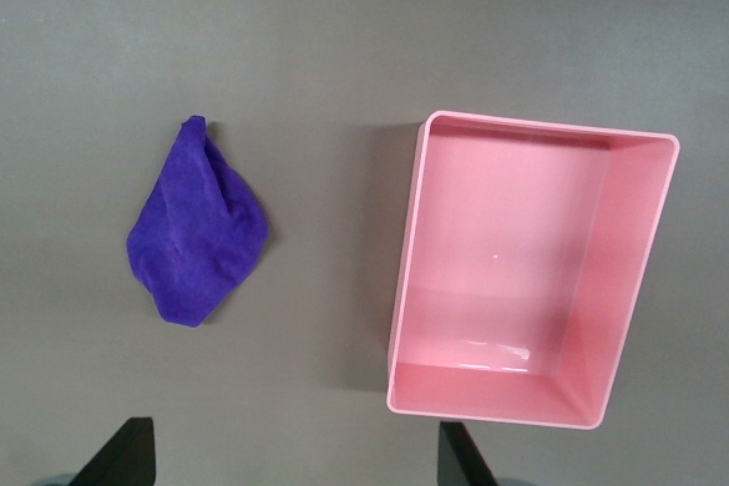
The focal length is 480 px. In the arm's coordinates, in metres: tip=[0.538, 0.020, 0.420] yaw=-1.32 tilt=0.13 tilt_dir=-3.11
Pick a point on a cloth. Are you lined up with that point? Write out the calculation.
Cloth: pixel (196, 229)
Spot straight below the gripper: (330, 218)
Gap right in the image ≈ -0.155 m
Gap up in the image ≈ -0.008 m
Image right, in the arm's axes = (cos(yaw), sin(yaw)) = (cos(-1.32), sin(-1.32)) = (0.248, -0.969)
Image up, in the arm's axes = (-sin(yaw), cos(yaw)) = (0.969, 0.248)
Move = gap right * image right + gap up * image up = -0.155 * (0.248, -0.969) + (-0.008) * (0.969, 0.248) = (-0.046, 0.148) m
Target = tip + move = (0.538, 0.020) + (-0.046, 0.148) = (0.492, 0.168) m
Length of the move = sqrt((-0.046)^2 + 0.148^2) = 0.155 m
Lined up (within 0.02 m)? 0.155 >= 0.02, so no
